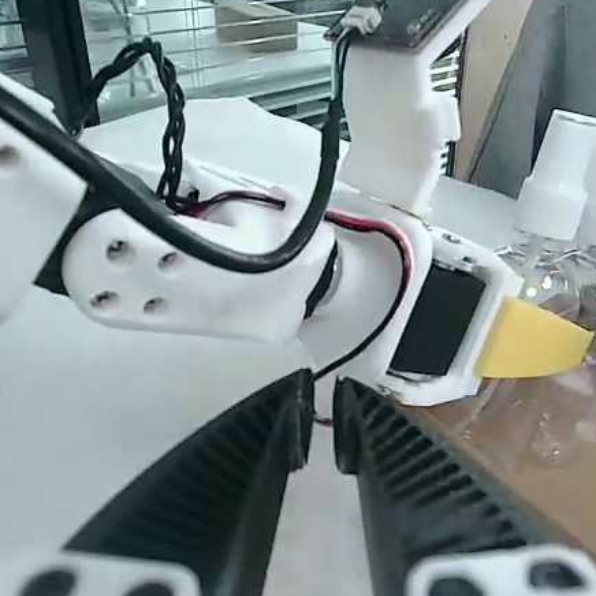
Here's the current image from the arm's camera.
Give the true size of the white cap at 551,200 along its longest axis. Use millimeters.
I'd say 43 millimeters.
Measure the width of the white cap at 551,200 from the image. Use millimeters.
The white cap at 551,200: about 18 millimeters.
